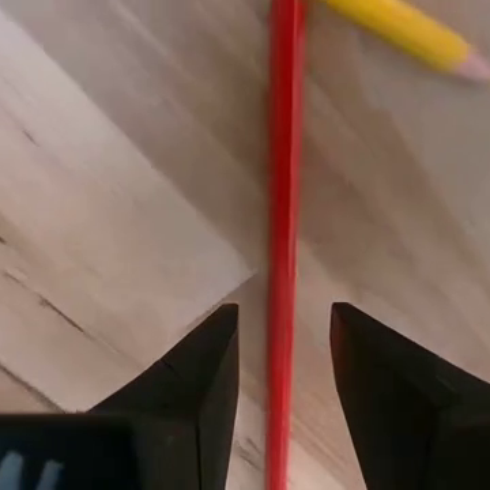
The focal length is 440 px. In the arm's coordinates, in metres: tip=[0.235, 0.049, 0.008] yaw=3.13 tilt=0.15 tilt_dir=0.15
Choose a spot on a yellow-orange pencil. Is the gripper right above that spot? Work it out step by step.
Yellow-orange pencil: at (425, 38)
Spot straight below the gripper: (294, 290)
Error right in the image ≈ 0.025 m
Error up in the image ≈ 0.064 m
Image right, in the arm's axes = (cos(yaw), sin(yaw)) = (cos(3.13), sin(3.13)) = (-1.000, 0.012)
Image up, in the arm's axes = (-sin(yaw), cos(yaw)) = (-0.012, -1.000)
Move = error right × image right + error up × image up = 0.025 × (-1.000, 0.012) + 0.064 × (-0.012, -1.000) = (-0.026, -0.064) m
New position = tip + move = (0.235, 0.049) + (-0.026, -0.064) = (0.209, -0.015) m
Length of the move = √((-0.026)² + (-0.064)²) = 0.069 m
Lined up (within 0.02 m)? 0.069 ≥ 0.02, so no
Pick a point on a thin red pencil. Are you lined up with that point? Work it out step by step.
Thin red pencil: at (286, 41)
Spot straight below the gripper: (294, 290)
Error right in the image ≈ -0.005 m
Error up in the image ≈ 0.064 m
Image right, in the arm's axes = (cos(yaw), sin(yaw)) = (cos(3.13), sin(3.13)) = (-1.000, 0.012)
Image up, in the arm's axes = (-sin(yaw), cos(yaw)) = (-0.012, -1.000)
Move = error right × image right + error up × image up = -0.005 × (-1.000, 0.012) + 0.064 × (-0.012, -1.000) = (0.004, -0.064) m
New position = tip + move = (0.235, 0.049) + (0.004, -0.064) = (0.239, -0.015) m
Length of the move = √(0.004² + (-0.064)²) = 0.064 m
Lined up (within 0.02 m)? 0.064 ≥ 0.02, so no
